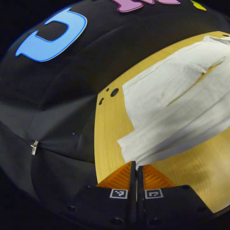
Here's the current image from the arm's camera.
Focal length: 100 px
> what depth is the surface at (177, 91) at
Use a full sentence.
The surface at (177, 91) has a depth from the camera of 22.4 cm.
> what depth is the surface at (112, 65) at
Use a full sentence.
The surface at (112, 65) has a depth from the camera of 46.7 cm.
> what depth is the surface at (186, 99) at
Use a full sentence.
The surface at (186, 99) has a depth from the camera of 18.7 cm.
> what depth is the surface at (213, 73) at
Use a full sentence.
The surface at (213, 73) has a depth from the camera of 14.6 cm.
> what depth is the surface at (100, 96) at
Use a full sentence.
The surface at (100, 96) has a depth from the camera of 59.8 cm.
> what depth is the surface at (159, 48) at
Use a full sentence.
The surface at (159, 48) has a depth from the camera of 38.8 cm.
> How far does the surface at (186, 99) sit from the surface at (112, 65)? Use a full sentence.
The surface at (112, 65) and the surface at (186, 99) sit about 41.2 cm from each other.
